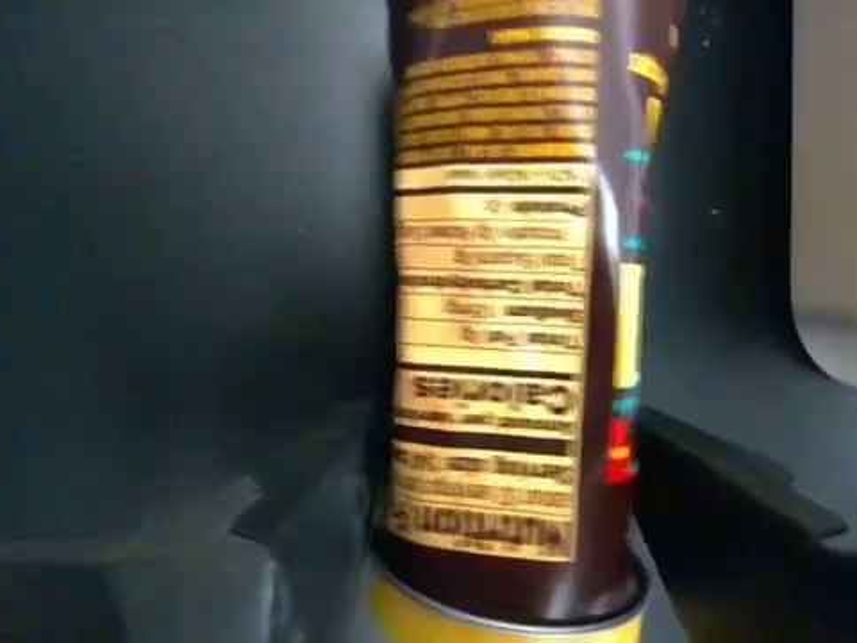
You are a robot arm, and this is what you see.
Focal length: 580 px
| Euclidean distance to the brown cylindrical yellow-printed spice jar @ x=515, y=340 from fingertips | 3.0 centimeters |
